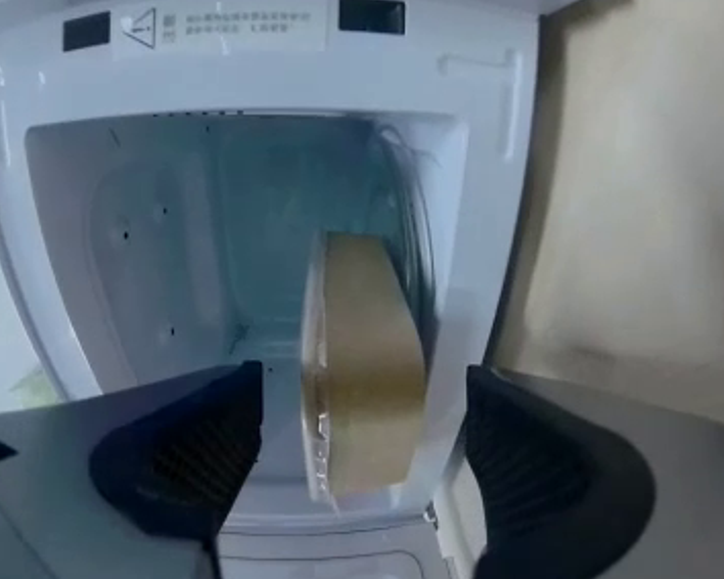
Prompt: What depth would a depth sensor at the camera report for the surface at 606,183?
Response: 0.10 m

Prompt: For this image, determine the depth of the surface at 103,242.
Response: 0.15 m

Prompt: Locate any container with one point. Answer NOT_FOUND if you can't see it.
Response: 365,365

